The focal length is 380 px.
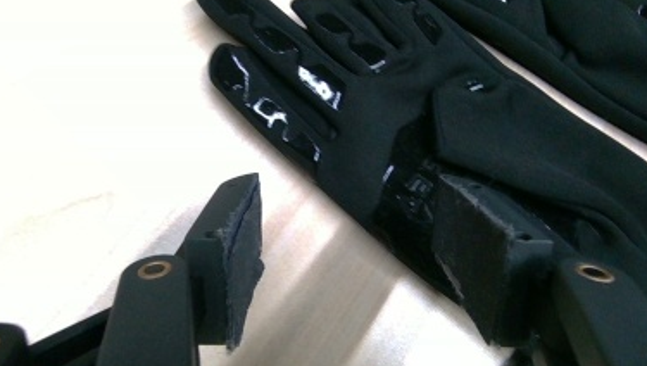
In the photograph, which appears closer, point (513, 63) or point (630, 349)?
point (630, 349)

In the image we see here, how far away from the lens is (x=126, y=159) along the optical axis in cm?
12.0

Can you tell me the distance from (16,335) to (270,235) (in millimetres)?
73

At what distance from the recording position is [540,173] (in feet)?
0.443

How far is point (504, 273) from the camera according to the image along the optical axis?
2.71 inches

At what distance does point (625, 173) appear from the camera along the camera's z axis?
148 millimetres

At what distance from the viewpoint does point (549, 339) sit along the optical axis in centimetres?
6.5

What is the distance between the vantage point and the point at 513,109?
161 millimetres

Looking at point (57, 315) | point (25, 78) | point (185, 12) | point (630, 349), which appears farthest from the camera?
point (185, 12)

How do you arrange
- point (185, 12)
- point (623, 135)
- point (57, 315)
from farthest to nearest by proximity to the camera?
point (623, 135) > point (185, 12) > point (57, 315)

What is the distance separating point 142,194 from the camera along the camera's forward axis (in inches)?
4.61

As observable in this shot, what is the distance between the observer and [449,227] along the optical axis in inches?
3.63

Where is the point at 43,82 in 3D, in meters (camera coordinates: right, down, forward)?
(-0.096, -0.035, 0.125)

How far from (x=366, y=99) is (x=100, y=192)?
9.4cm

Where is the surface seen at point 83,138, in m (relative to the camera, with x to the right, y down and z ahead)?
(-0.079, -0.014, 0.120)

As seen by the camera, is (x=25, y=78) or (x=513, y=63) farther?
(x=513, y=63)

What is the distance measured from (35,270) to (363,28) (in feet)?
0.481

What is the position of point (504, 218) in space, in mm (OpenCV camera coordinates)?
(35, 7, 73)

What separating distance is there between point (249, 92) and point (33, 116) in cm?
7.1

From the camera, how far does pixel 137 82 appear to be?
0.131 m

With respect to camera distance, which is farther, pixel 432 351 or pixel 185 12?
pixel 185 12

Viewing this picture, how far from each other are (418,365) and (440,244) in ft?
0.140

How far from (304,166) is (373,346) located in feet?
0.192
